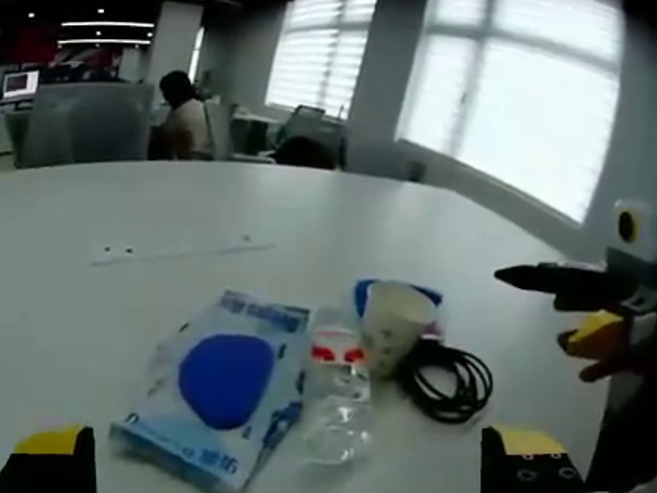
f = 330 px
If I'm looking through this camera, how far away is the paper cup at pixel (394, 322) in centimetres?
30.8 cm.
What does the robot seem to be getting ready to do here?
Possibly pick up tabletop items
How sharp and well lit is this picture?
It is rather blurry, with overly bright windows and a dim room.
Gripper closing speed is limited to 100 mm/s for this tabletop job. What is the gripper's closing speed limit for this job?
100 mm/s
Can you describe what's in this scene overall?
A white table in an office holds a blue-and-white packet, a clear plastic bottle, a pale cup and a coiled black cable. Black and yellow gripper parts show at the edges of the view. Behind the table, a person sits near some chairs and bright windows with blinds.
